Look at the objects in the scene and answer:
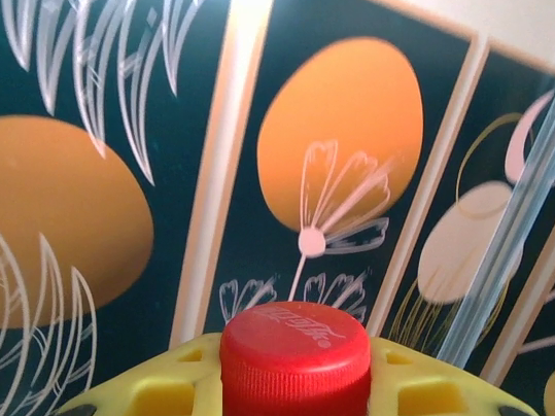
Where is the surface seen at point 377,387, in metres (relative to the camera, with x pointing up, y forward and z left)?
(-0.031, 0.070, -0.017)

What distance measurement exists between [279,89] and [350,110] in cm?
10.6

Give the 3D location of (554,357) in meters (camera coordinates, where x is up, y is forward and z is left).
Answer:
(-0.269, 0.719, -0.497)

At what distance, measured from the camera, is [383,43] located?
19.60 inches

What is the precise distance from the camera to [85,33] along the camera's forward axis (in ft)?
1.163

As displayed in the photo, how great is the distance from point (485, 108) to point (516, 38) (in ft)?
0.347

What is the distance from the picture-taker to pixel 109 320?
1.563 feet

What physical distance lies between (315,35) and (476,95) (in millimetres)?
299

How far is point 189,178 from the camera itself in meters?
0.452

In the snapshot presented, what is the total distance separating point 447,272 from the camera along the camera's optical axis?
763mm

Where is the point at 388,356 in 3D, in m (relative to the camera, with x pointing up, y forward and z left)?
(-0.030, 0.081, -0.022)

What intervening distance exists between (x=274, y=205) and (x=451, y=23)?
0.334 metres

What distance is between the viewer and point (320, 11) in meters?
0.445

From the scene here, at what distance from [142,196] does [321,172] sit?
0.743 ft

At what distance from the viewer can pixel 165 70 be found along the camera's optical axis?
1.300ft

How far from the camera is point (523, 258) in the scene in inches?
30.34

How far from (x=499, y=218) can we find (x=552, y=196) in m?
0.095

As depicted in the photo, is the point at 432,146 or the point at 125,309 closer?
the point at 125,309

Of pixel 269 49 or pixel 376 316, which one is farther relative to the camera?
pixel 376 316

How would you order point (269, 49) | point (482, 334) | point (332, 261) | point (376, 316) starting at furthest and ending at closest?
point (482, 334)
point (376, 316)
point (332, 261)
point (269, 49)

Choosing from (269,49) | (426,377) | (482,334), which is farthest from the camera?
(482,334)

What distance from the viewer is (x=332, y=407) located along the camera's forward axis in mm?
73

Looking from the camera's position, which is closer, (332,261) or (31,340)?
(31,340)
